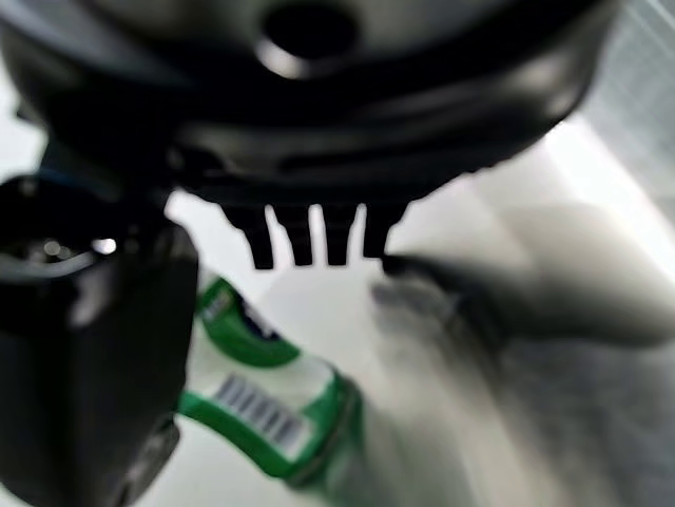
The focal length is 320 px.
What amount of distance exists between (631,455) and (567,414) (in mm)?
60

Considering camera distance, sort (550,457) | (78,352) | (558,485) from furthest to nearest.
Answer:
(558,485), (550,457), (78,352)

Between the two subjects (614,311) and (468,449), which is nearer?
(468,449)

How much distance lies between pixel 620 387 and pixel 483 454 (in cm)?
9.8

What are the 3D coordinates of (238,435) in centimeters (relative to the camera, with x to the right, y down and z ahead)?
(-3.3, 5.7, 10.7)

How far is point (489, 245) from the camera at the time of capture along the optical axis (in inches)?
7.43

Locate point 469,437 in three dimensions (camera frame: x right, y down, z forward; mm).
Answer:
(49, 63, 117)

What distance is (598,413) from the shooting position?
0.511ft

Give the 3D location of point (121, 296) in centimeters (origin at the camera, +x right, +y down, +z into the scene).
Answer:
(-4.1, 0.6, 6.1)

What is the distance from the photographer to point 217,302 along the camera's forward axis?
118mm

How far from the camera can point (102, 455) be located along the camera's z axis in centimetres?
6.8

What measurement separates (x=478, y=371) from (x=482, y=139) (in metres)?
0.097

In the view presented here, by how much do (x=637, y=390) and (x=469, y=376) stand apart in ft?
0.333

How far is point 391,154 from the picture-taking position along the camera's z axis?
0.061 metres

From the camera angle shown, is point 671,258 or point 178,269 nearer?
point 178,269

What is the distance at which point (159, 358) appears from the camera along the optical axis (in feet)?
0.247

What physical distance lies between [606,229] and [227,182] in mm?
202

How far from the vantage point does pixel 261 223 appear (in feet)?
0.391

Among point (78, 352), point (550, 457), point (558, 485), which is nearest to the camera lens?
point (78, 352)

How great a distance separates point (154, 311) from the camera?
6.9 centimetres

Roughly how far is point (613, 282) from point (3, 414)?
240 mm

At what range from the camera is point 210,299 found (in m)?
0.115

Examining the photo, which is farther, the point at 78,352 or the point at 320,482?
the point at 320,482
